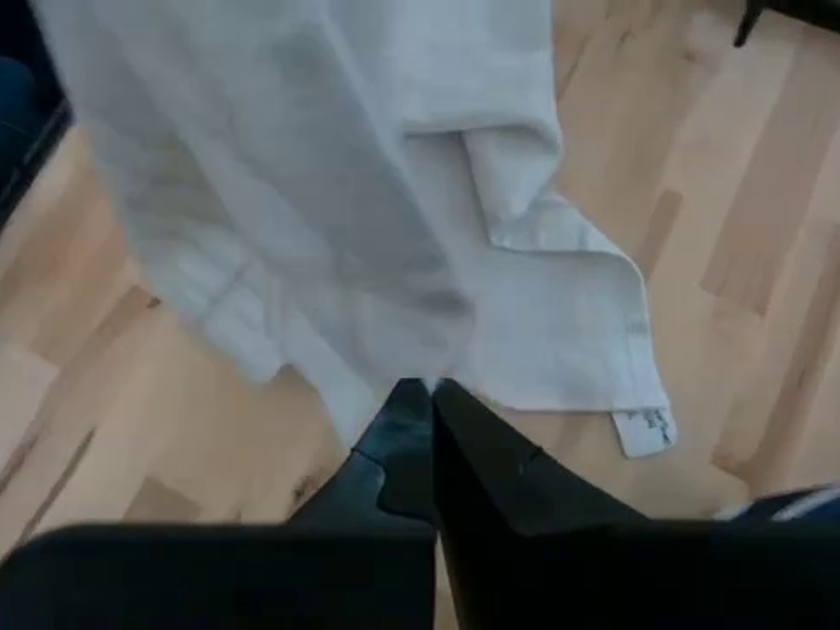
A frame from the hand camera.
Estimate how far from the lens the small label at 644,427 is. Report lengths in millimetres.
The small label at 644,427 is at a depth of 356 millimetres.

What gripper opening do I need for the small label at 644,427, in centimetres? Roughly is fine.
The estimated width of the small label at 644,427 is 4 centimetres.

